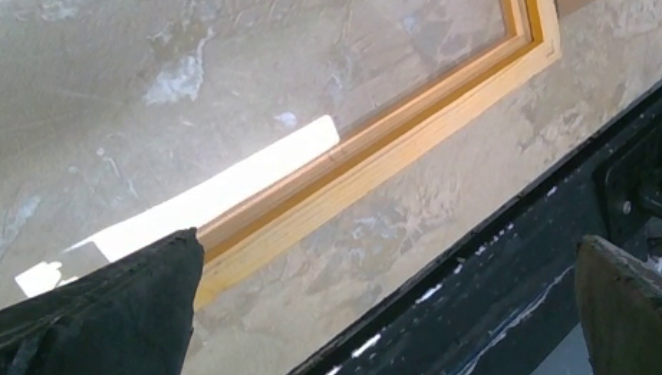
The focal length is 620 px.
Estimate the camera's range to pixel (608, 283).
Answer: 11.7 cm.
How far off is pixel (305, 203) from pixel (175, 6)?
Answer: 9.0 cm.
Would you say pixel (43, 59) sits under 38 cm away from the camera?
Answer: Yes.
